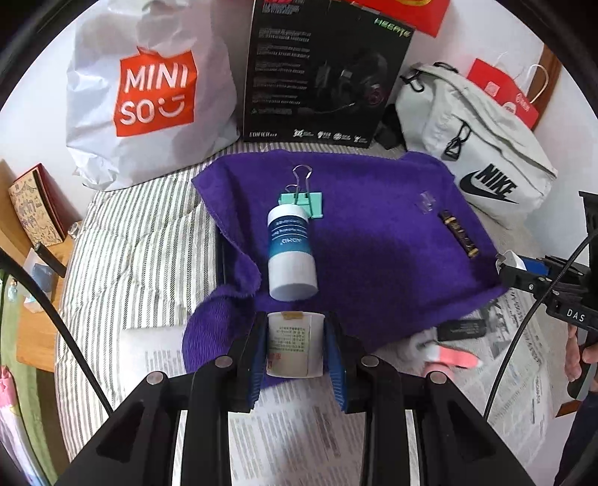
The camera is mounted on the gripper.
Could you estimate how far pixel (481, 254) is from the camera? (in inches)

9.4

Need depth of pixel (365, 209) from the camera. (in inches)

10.0

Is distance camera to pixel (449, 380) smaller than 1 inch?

no

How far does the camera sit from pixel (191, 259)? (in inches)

7.7

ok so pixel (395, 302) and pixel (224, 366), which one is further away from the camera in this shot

pixel (395, 302)

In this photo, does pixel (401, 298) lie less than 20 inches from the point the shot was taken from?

yes

